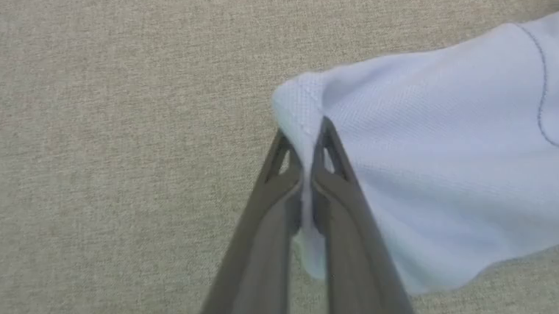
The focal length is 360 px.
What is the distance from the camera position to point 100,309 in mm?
172

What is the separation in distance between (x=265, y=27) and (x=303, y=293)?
13.1cm

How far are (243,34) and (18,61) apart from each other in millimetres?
132

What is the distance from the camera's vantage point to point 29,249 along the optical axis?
0.180m

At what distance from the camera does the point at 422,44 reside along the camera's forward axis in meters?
0.175

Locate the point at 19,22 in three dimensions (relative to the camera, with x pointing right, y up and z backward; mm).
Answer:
(-157, 80, -207)

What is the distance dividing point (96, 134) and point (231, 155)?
2.82 inches

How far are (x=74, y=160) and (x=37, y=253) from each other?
0.046 meters

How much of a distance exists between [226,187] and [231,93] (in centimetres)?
4.7

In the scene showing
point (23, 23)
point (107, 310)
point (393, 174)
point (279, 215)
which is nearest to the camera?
point (279, 215)

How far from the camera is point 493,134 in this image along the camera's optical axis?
0.135 meters

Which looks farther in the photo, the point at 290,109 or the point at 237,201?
the point at 237,201

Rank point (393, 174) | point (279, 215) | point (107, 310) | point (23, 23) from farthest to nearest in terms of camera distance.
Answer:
1. point (23, 23)
2. point (107, 310)
3. point (393, 174)
4. point (279, 215)

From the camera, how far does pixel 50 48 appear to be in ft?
0.656

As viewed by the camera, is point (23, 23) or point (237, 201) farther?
point (23, 23)

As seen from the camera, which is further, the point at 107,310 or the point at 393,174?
the point at 107,310

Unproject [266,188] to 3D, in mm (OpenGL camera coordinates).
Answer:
(-3, -7, -79)

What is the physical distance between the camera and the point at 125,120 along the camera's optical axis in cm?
18.5

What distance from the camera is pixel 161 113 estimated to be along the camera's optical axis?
0.183 metres

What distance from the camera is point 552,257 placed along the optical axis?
0.154 metres

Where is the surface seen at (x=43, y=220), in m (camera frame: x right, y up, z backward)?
(-0.114, -0.031, -0.181)

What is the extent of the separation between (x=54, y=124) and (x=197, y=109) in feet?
0.253

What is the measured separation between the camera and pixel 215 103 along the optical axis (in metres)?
0.181
